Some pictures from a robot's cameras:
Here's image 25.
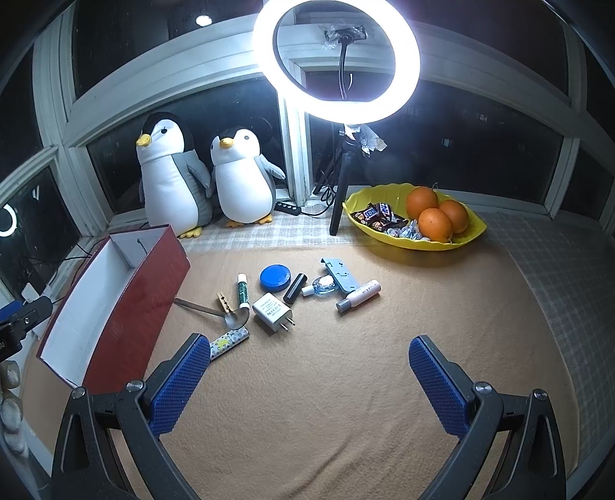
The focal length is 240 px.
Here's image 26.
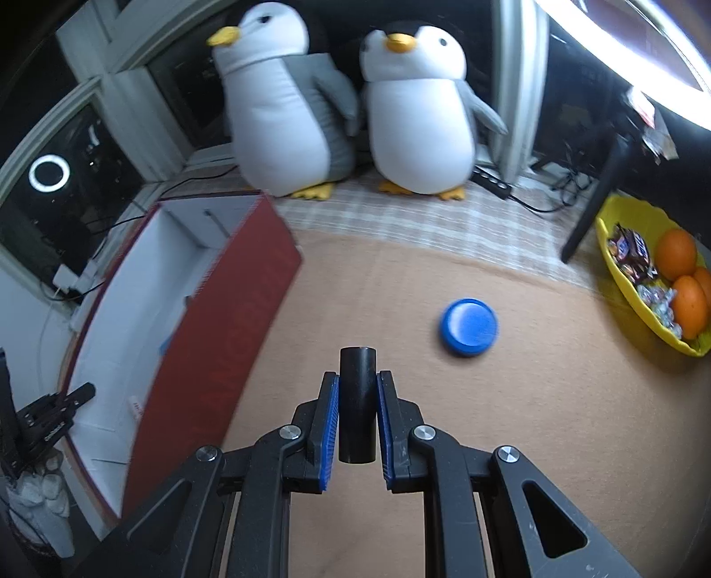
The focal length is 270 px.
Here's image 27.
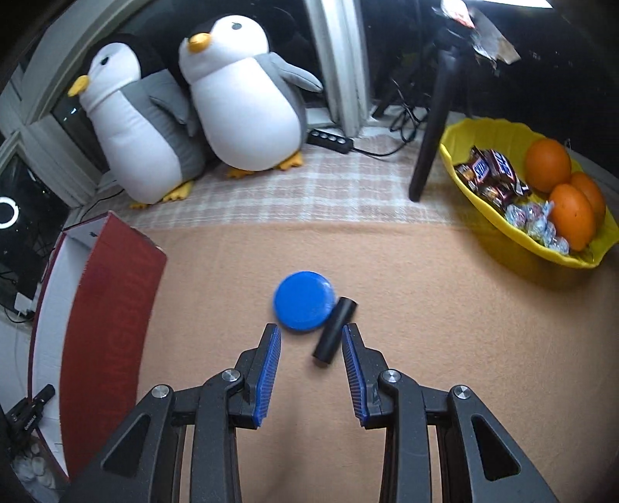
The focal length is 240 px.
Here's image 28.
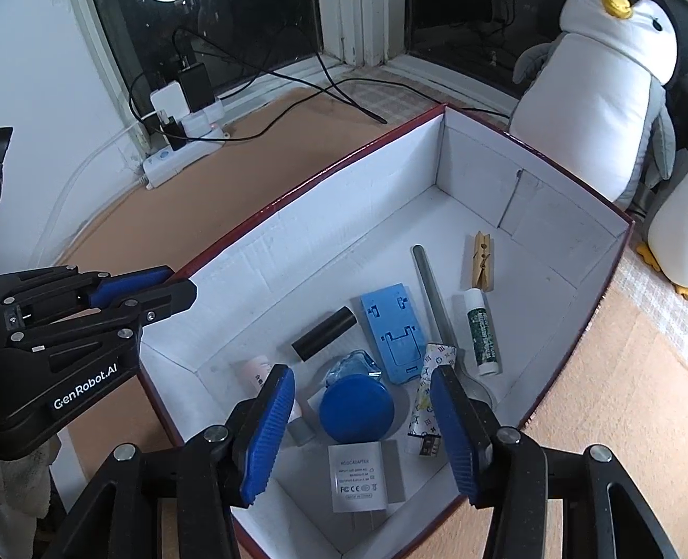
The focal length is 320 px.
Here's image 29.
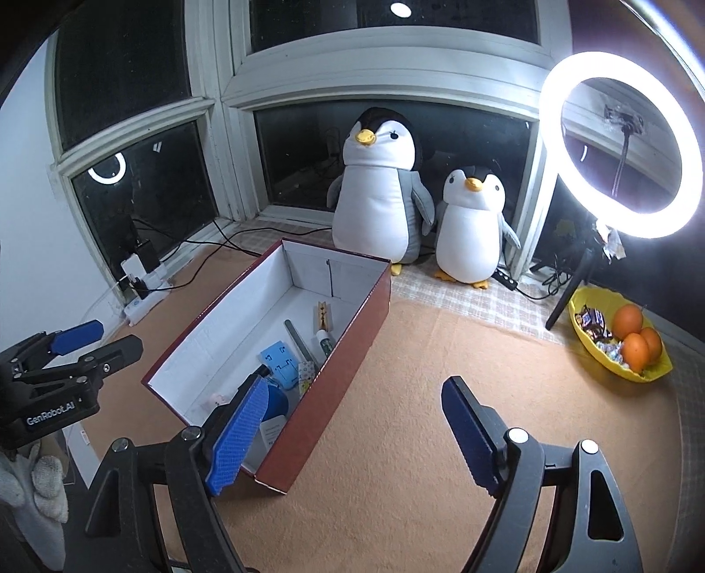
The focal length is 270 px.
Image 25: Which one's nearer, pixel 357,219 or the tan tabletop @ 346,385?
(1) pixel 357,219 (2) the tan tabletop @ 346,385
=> 2
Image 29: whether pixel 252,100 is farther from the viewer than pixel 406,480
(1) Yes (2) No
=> 1
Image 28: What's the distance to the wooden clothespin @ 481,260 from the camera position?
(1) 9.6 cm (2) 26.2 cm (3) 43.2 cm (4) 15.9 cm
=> 2
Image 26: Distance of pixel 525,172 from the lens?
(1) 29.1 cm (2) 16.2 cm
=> 1
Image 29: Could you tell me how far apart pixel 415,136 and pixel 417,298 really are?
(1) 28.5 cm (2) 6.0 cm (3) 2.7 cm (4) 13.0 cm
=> 1
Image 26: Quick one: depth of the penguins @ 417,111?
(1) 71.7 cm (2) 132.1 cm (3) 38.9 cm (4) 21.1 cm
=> 4
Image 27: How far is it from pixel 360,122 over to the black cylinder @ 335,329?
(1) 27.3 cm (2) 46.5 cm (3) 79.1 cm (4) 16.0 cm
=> 1
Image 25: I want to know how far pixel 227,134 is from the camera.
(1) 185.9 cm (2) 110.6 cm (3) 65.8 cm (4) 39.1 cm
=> 4
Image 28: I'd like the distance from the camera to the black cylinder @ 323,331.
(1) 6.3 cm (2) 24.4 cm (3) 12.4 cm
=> 2
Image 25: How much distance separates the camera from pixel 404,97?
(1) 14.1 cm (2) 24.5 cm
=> 2
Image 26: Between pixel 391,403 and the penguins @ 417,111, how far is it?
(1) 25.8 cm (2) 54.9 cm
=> 1
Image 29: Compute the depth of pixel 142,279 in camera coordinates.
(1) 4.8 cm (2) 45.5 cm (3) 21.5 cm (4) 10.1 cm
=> 2
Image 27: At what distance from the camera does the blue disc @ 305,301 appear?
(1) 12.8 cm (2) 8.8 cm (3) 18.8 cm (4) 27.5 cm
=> 3
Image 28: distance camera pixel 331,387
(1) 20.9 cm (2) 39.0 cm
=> 1
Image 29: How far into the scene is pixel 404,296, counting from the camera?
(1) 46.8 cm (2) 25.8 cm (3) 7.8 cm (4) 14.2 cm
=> 1
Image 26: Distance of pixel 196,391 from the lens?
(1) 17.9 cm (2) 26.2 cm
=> 1
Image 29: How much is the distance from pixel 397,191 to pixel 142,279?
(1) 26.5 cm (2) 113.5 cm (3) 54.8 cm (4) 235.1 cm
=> 3
